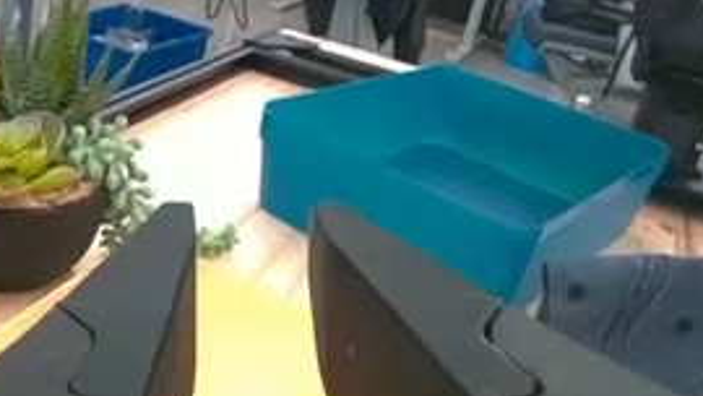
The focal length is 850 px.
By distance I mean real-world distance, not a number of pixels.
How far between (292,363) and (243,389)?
3.4cm

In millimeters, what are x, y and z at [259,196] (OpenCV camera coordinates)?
(-63, -1, 572)

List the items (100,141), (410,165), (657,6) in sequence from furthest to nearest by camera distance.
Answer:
(410,165)
(657,6)
(100,141)

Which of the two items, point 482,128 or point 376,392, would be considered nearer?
point 376,392

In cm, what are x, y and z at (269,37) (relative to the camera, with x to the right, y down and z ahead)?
(-8.5, -16.6, 86.6)

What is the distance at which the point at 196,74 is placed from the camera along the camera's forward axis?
72.4cm

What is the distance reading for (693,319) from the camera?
464 millimetres

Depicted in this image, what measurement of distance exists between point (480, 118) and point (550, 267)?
0.944 feet

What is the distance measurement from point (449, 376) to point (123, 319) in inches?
1.06

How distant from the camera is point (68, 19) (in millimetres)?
406

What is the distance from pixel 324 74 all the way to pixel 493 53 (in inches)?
144.45

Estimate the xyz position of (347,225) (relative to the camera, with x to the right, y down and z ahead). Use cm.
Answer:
(-0.1, 0.3, 9.8)

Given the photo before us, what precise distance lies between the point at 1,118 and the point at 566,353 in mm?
381

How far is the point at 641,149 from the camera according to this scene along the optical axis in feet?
2.172

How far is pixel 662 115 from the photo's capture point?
0.732m

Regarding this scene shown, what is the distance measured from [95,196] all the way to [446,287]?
339mm

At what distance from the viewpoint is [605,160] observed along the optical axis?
0.679 meters

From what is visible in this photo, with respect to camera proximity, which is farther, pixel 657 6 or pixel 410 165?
pixel 410 165

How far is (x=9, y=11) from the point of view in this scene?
2967 millimetres

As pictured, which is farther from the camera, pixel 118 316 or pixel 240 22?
pixel 240 22

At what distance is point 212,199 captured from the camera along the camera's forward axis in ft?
1.806

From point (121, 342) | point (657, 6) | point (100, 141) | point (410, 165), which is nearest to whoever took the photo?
point (121, 342)

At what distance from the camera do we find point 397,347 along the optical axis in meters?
0.077
